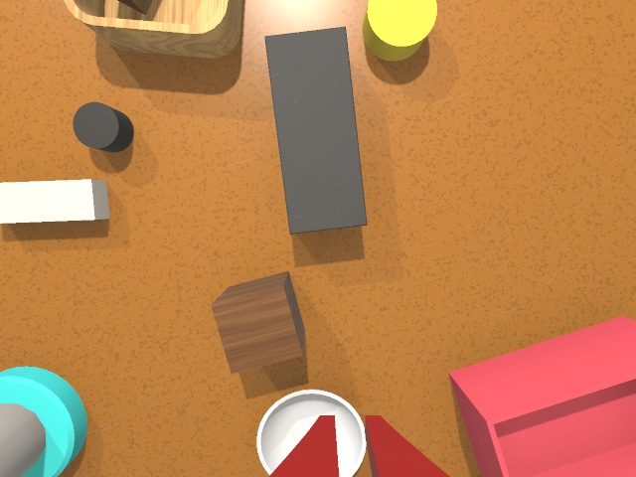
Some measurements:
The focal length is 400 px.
The direct distance between the block at (259, 322) and the box at (316, 129) works out to 13 centimetres.
In this image, the bin at (561, 428) is behind the block at (259, 322) by roughly 6 centimetres.
The box at (316, 129) sits 26 centimetres from the camera.
